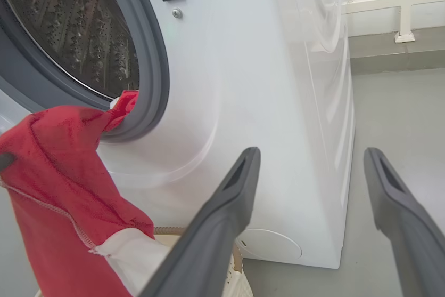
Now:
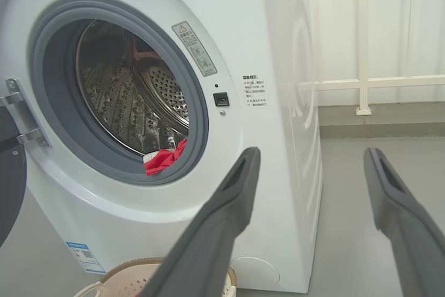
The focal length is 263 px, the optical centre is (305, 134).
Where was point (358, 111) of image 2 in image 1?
[398, 37]
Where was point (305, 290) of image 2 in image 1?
[335, 265]
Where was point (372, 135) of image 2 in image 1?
[417, 67]
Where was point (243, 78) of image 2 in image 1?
out of view
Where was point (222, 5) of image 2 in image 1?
out of view
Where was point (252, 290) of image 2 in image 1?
[268, 262]
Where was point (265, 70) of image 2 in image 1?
out of view
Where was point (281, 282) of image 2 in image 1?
[304, 257]
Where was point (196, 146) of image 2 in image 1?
[155, 81]
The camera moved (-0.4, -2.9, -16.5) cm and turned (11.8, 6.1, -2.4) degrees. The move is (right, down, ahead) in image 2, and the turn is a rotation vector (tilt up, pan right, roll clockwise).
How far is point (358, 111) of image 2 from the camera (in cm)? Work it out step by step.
In image 1: (398, 37)
Lens distortion: small
With the camera's turn undone = (398, 37) rotated by (-11.8, -6.1, 2.4) degrees = (366, 100)
Shift in y = 100 - 111 = -11 px
Pixels from centre = 100 - 134 = -34 px
Depth = (focal length · move down - pixels from centre · move ahead) / shift = (263 · (-2.9) - (-34) · (-16.5)) / (-11) = (-762.7 - 561) / (-11) = -1323.7 / (-11) = 120.3 cm
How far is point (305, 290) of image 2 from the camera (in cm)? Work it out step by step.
In image 1: (335, 265)
Lens distortion: small
With the camera's turn undone = (335, 265) rotated by (-11.8, -6.1, 2.4) degrees = (302, 341)
Shift in y = 341 - 290 = 51 px
Pixels from centre = 341 - 134 = 207 px
Depth = (focal length · move down - pixels from centre · move ahead) / shift = (263 · (-2.9) - 207 · (-16.5)) / 51 = (-762.7 - (-3415.5)) / 51 = 2652.8 / 51 = 52.0 cm
